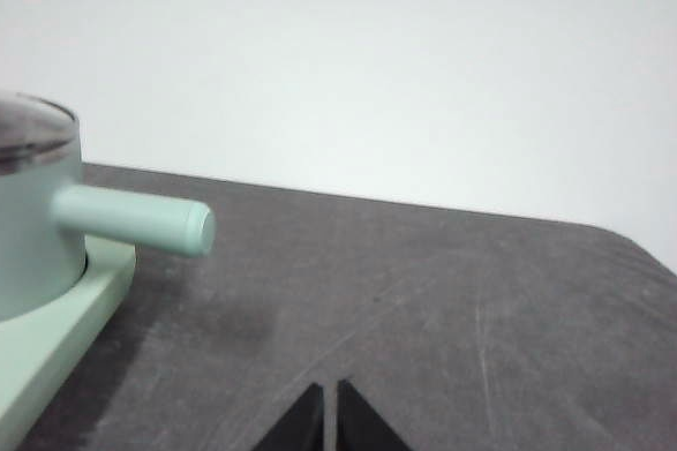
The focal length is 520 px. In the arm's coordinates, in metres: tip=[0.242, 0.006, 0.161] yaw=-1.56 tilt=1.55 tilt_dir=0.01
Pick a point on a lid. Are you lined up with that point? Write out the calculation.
Lid: pixel (27, 135)
Spot straight below the gripper: below the image
Gap right in the image ≈ -0.158 m
Gap up in the image ≈ 0.177 m
Image right, in the arm's axes = (cos(yaw), sin(yaw)) = (cos(-1.56), sin(-1.56)) = (0.011, -1.000)
Image up, in the arm's axes = (-sin(yaw), cos(yaw)) = (1.000, 0.011)
Move = gap right * image right + gap up * image up = -0.158 * (0.011, -1.000) + 0.177 * (1.000, 0.011) = (0.175, 0.160) m
Target = tip + move = (0.242, 0.006) + (0.175, 0.160) = (0.417, 0.166) m
Length of the move = sqrt(0.175^2 + 0.160^2) = 0.237 m
Lined up (within 0.02 m)? 0.237 >= 0.02, so no
